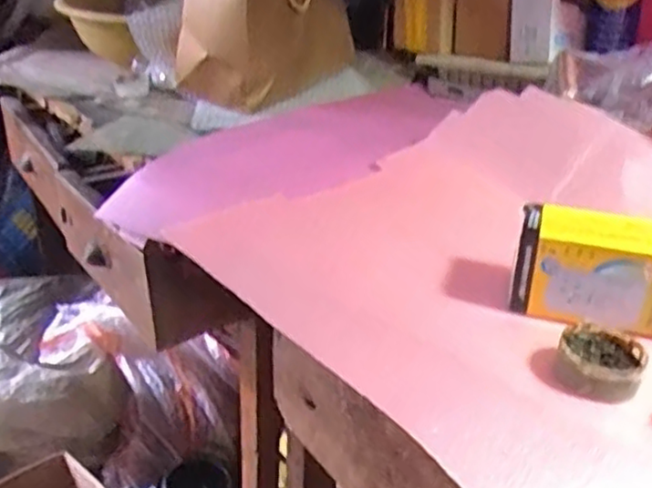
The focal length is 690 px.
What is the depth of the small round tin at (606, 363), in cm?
44.7
